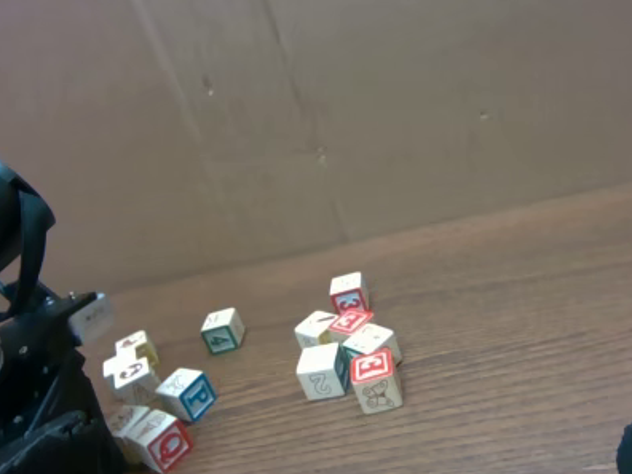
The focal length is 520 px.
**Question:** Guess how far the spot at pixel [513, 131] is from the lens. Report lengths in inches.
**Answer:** 21.7

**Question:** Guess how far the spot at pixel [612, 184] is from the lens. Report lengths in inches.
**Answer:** 21.6

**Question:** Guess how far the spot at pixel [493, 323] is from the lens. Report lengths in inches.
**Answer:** 16.0

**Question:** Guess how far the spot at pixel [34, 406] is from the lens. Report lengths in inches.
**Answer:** 12.1

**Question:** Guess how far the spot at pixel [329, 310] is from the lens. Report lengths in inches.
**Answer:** 20.3

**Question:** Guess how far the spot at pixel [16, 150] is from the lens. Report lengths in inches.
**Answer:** 28.2

